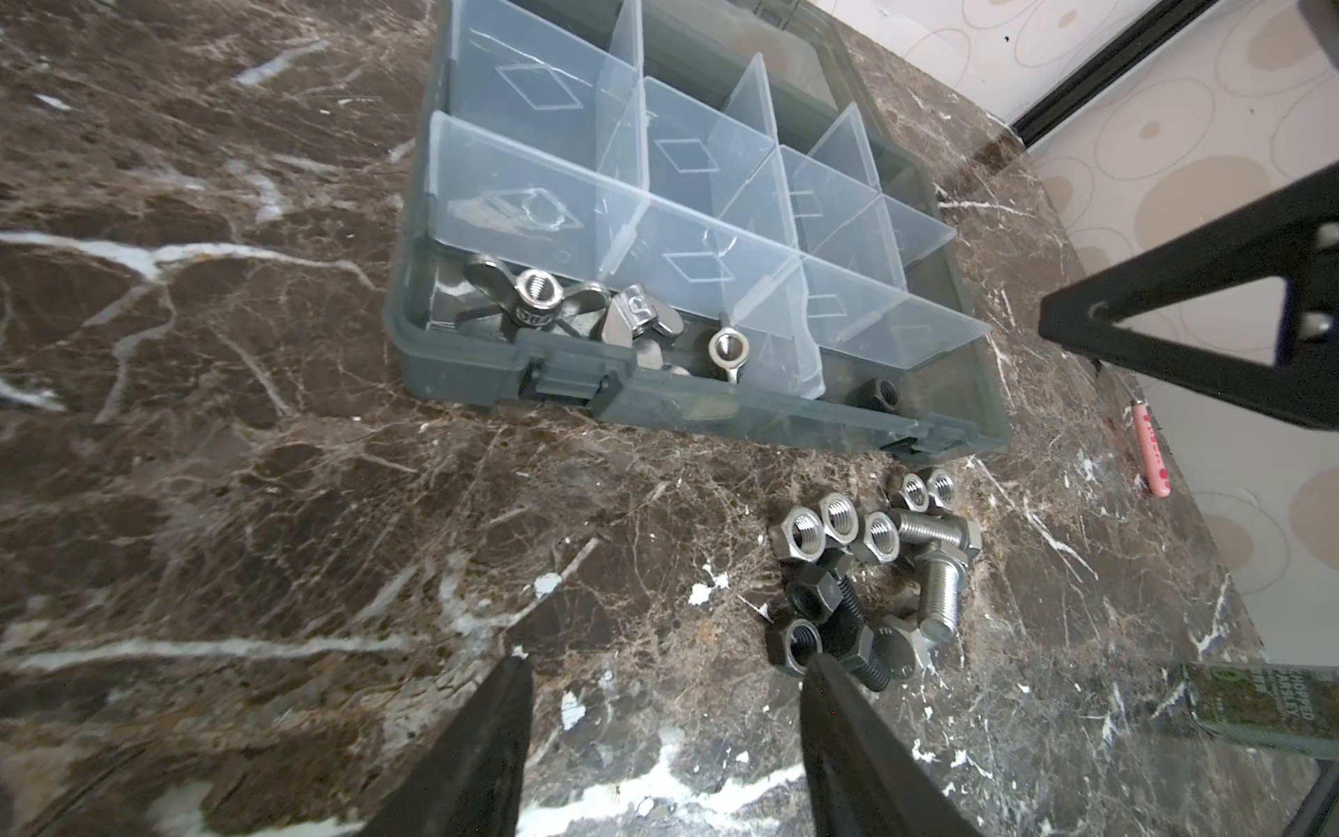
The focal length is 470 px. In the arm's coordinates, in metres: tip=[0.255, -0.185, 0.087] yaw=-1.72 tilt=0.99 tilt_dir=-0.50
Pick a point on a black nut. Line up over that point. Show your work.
Black nut: pixel (803, 640)
Going straight down, the gripper lands at: (549, 674)
Error right in the picture ≈ 0.108 m
Error up in the picture ≈ 0.010 m
Picture right, in the arm's axes = (cos(yaw), sin(yaw)) = (cos(-1.72), sin(-1.72)) = (-0.149, -0.989)
Picture up, in the arm's axes = (-sin(yaw), cos(yaw)) = (0.989, -0.149)
Move = error right * picture right + error up * picture up = 0.108 * (-0.149, -0.989) + 0.010 * (0.989, -0.149) = (-0.006, -0.108) m
Goal = tip + move = (0.255, -0.185) + (-0.006, -0.108) = (0.249, -0.293) m
Length of the move = sqrt((-0.006)^2 + (-0.108)^2) = 0.108 m
Lined up to begin with (within 0.02 m)? 0.108 >= 0.02, so no
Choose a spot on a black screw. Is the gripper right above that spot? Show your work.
Black screw: pixel (849, 636)
Going straight down, the gripper lands at: (549, 674)
Error right in the picture ≈ 0.123 m
Error up in the picture ≈ 0.011 m
Picture right, in the arm's axes = (cos(yaw), sin(yaw)) = (cos(-1.72), sin(-1.72)) = (-0.149, -0.989)
Picture up, in the arm's axes = (-sin(yaw), cos(yaw)) = (0.989, -0.149)
Move = error right * picture right + error up * picture up = 0.123 * (-0.149, -0.989) + 0.011 * (0.989, -0.149) = (-0.007, -0.123) m
Goal = tip + move = (0.255, -0.185) + (-0.007, -0.123) = (0.248, -0.308) m
Length of the move = sqrt((-0.007)^2 + (-0.123)^2) = 0.123 m
Lined up (within 0.02 m)? 0.123 >= 0.02, so no
